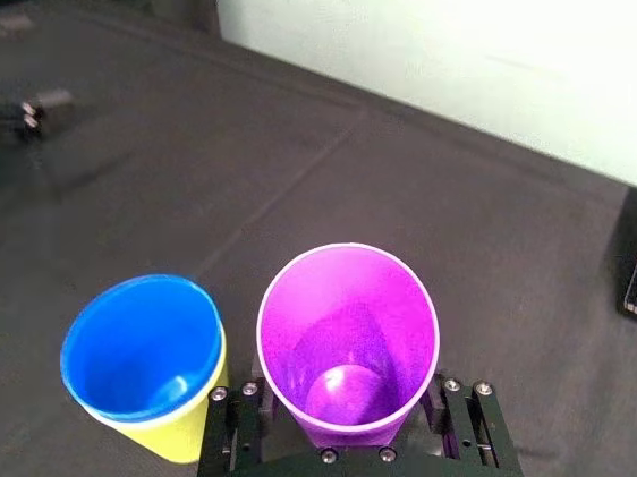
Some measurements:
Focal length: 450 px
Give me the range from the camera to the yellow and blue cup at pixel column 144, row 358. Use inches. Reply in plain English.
The depth is 8.9 inches.

